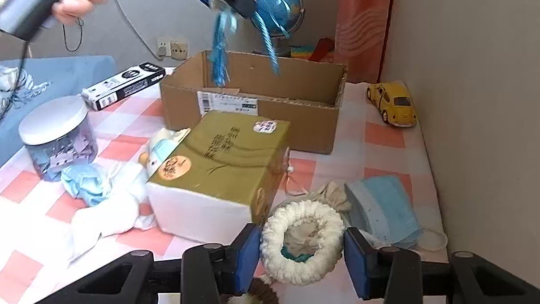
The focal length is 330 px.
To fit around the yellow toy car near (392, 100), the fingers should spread 5 centimetres.
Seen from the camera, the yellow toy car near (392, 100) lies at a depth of 47 centimetres.
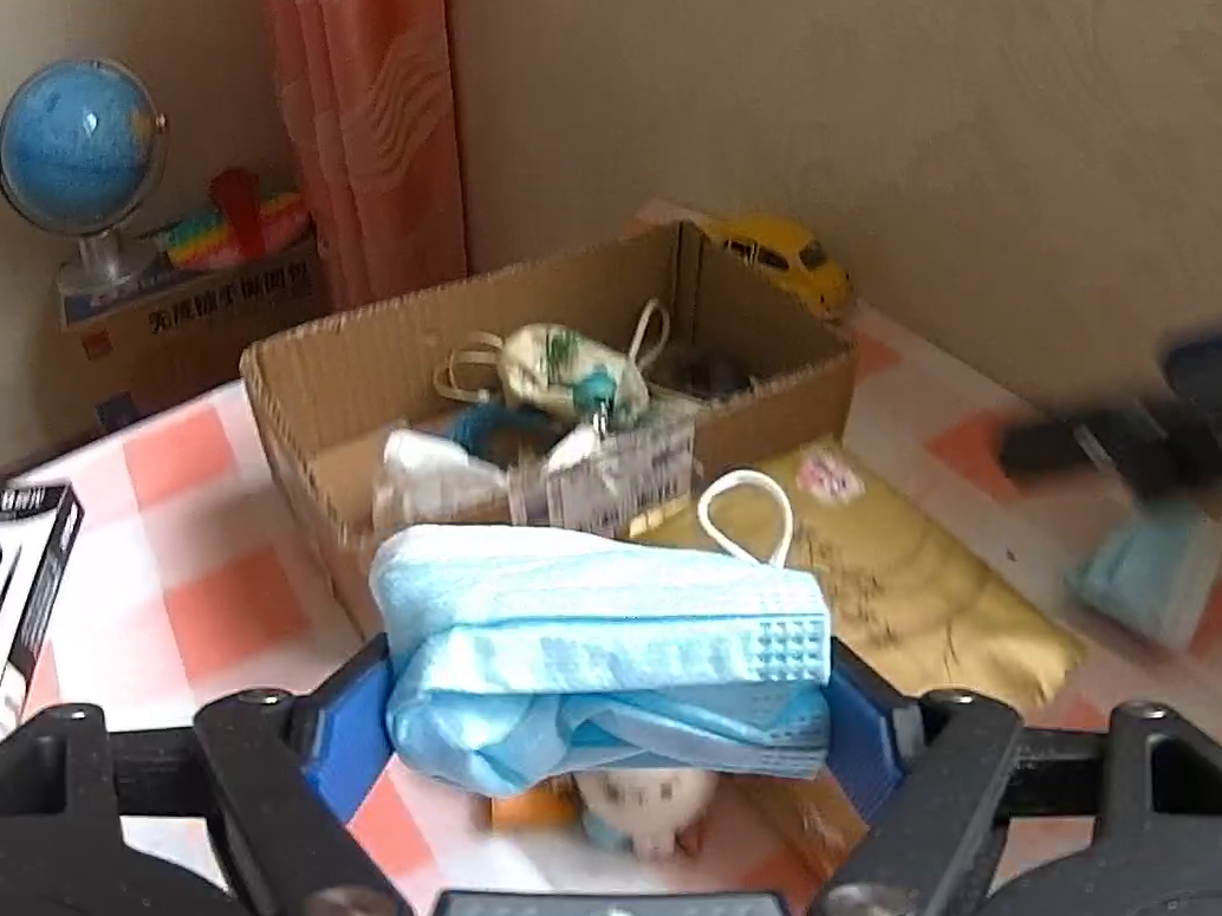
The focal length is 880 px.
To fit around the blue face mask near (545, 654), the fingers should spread 4 centimetres.
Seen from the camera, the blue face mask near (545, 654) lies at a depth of 12 centimetres.
